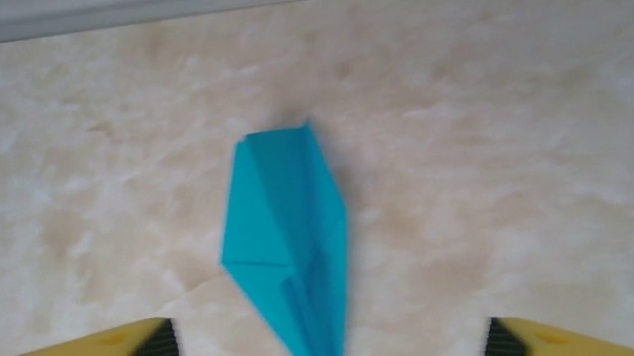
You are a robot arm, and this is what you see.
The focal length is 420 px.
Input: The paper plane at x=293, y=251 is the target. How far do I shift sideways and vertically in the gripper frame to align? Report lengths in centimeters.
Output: Left 2.5 centimeters and down 9.8 centimeters
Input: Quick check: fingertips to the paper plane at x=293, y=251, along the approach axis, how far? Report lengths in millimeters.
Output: Approx. 172 millimeters
